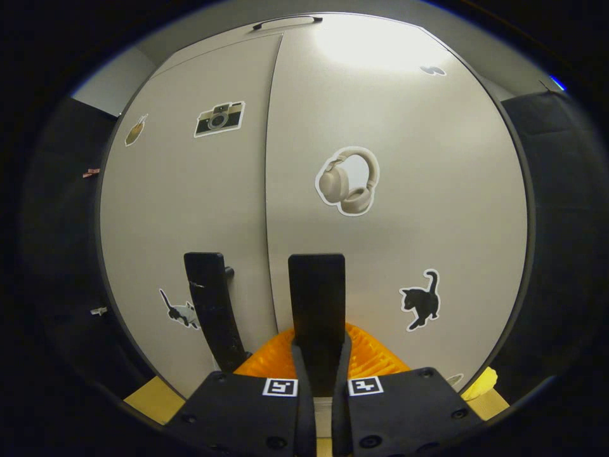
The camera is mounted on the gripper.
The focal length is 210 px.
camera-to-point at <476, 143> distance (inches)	5.1
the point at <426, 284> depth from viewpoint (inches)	5.5
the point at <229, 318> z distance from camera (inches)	4.8
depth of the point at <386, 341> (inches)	5.7
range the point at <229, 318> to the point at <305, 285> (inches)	2.5
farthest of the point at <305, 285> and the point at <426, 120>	point at <426, 120>
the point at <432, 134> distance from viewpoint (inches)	5.4
